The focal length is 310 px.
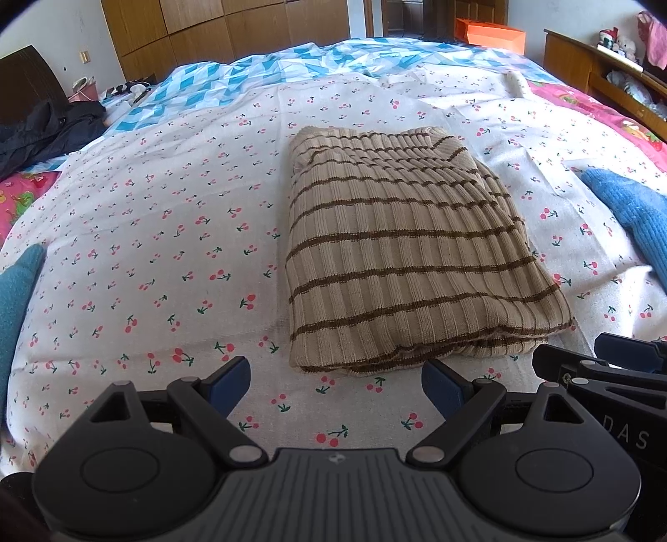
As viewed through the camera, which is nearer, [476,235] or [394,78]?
[476,235]

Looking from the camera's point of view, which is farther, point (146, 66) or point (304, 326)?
point (146, 66)

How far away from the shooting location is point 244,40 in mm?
1555

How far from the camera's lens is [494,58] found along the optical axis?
66.3cm

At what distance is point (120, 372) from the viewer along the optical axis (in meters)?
0.201

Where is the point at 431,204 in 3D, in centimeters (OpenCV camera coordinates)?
(6.8, -6.1, 20.8)

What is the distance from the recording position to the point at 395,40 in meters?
0.901

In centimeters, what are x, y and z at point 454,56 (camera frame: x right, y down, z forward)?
(33.7, -66.5, 65.3)

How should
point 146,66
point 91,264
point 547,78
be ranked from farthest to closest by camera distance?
point 146,66, point 547,78, point 91,264

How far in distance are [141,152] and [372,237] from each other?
51.4 cm

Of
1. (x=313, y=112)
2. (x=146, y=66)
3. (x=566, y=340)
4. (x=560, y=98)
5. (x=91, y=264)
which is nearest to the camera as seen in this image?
(x=566, y=340)

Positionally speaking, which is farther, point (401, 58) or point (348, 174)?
point (401, 58)

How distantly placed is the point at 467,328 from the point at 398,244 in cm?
6.9

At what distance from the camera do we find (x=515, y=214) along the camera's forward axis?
0.757 ft

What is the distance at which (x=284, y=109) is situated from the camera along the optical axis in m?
0.441

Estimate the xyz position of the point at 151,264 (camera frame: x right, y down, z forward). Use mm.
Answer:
(-182, -25, 269)

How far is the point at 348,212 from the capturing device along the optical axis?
7.92 inches

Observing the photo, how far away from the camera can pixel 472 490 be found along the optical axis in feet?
0.151

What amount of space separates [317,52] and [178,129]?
61.8cm

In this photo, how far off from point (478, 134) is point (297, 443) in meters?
0.384

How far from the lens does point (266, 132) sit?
15.86 inches

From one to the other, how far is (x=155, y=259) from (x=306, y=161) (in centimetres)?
17.6

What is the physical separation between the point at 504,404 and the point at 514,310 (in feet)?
0.362
